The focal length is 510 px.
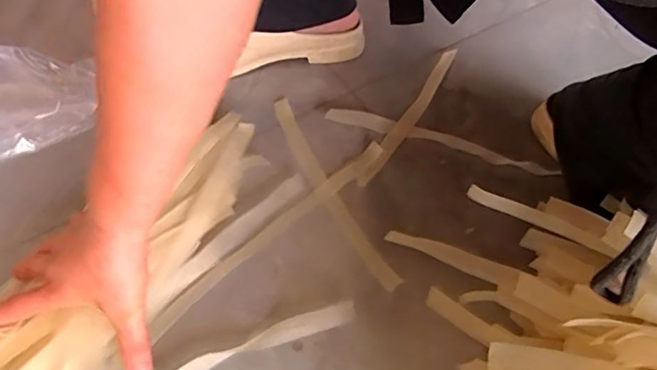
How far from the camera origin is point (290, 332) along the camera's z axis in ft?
1.444

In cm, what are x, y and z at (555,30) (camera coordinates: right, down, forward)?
(29.6, -20.1, 64.0)

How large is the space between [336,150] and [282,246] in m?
0.125

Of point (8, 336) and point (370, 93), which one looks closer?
point (8, 336)

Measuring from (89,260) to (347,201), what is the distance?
240 millimetres

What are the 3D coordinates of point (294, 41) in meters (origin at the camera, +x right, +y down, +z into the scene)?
(-0.039, -0.169, 0.593)

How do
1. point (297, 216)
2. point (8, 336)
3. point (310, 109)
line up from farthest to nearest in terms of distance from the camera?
point (310, 109), point (297, 216), point (8, 336)

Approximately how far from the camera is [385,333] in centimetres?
44.6

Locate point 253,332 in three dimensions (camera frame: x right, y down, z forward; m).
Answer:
(-0.063, 0.126, 0.446)

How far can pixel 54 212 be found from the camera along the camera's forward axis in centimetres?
51.9

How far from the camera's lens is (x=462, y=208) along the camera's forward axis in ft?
1.691

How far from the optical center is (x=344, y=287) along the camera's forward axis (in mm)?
473

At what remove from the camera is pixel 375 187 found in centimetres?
52.2

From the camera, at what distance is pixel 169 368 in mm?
427

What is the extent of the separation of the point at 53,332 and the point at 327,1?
16.76 inches

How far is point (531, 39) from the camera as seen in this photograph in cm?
63.9

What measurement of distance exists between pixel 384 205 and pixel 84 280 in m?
0.273

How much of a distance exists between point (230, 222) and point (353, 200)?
123 mm

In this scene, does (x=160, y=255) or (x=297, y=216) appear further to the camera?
(x=297, y=216)

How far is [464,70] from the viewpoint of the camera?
2.029 ft

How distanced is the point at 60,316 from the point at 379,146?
0.331 metres

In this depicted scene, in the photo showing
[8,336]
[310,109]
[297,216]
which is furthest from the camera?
[310,109]
